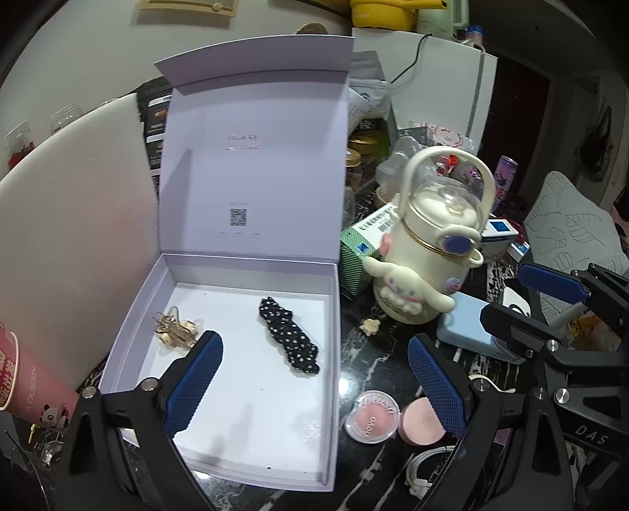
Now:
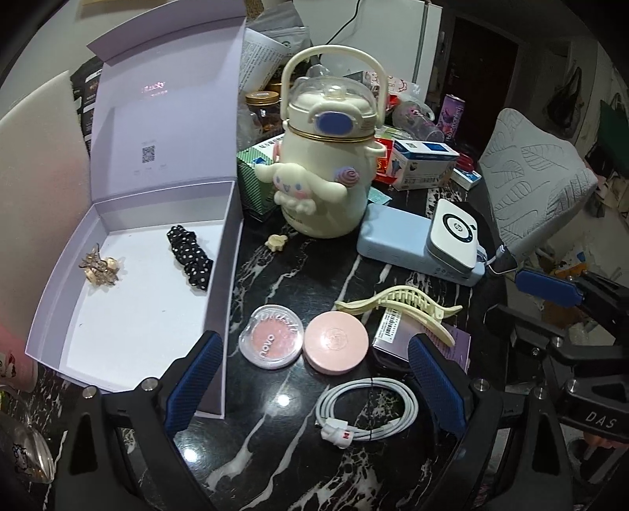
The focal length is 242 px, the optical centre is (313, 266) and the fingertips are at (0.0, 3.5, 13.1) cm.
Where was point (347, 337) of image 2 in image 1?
[435, 419]
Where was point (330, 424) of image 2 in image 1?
[416, 483]
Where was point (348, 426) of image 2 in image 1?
[427, 483]
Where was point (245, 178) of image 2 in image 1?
[345, 260]
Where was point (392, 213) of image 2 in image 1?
[468, 302]
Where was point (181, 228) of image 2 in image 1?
[275, 303]
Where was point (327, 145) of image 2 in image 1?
[442, 258]
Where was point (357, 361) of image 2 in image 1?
[439, 437]
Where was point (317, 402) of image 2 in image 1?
[406, 467]
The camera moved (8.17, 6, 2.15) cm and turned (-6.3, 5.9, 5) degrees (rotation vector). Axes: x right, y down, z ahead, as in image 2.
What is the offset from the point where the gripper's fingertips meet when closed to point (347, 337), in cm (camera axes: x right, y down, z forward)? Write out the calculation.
Match in image 1: (435, 419)
Lens distortion: too large to triangulate
Estimated depth ≈ 17.9 cm
Right of the camera ≈ 2.6 cm
Down from the camera ≈ 5.5 cm
From the fingertips = (right, down, depth) − fingertips = (2.6, 5.5, 17.9) − (0.0, 3.5, 13.1) = (2.6, 2.0, 4.8) cm
Is that point where the fingertips would close? no
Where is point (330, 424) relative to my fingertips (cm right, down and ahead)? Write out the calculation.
Match in image 1: (416, 483)
Lens distortion: too large to triangulate
Estimated depth ≈ 14.2 cm
Right of the camera ≈ 1.2 cm
Down from the camera ≈ 11.0 cm
From the fingertips = (right, down, depth) − fingertips = (1.2, 11.0, 14.2) − (0.0, 3.5, 13.1) = (1.2, 7.5, 1.1) cm
Is that point where the fingertips would close? no
